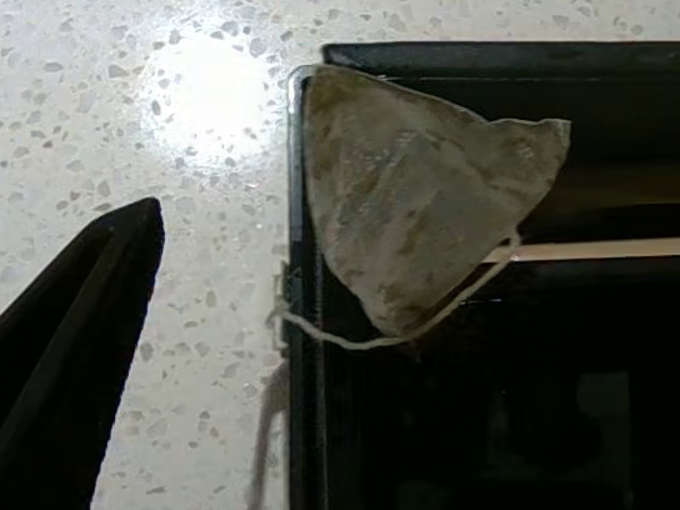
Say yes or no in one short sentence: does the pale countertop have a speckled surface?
Yes, the pale countertop is speckled.

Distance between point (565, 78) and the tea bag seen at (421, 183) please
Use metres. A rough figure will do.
0.04

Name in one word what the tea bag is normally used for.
Brewing

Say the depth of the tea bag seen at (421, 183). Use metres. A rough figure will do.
0.11

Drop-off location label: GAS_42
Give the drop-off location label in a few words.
GAS_42

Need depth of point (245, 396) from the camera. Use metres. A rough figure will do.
0.22

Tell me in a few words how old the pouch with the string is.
Can't tell from the photo.

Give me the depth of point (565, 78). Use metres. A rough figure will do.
0.13

